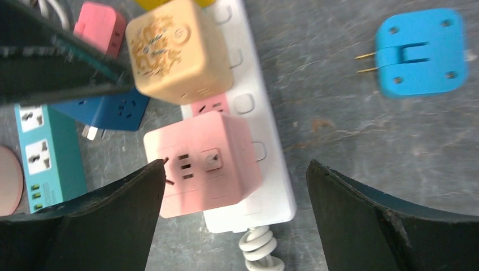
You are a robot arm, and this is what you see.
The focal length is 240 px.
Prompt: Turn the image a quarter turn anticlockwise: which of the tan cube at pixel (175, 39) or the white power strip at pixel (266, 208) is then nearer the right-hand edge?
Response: The white power strip.

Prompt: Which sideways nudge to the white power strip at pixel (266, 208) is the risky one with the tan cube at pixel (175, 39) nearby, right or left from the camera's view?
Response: Left.

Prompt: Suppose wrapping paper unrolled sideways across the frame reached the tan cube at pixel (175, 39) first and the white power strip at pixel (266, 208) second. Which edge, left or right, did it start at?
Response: Left.

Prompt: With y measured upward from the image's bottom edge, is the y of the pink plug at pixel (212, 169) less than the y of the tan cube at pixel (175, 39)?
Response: Yes.

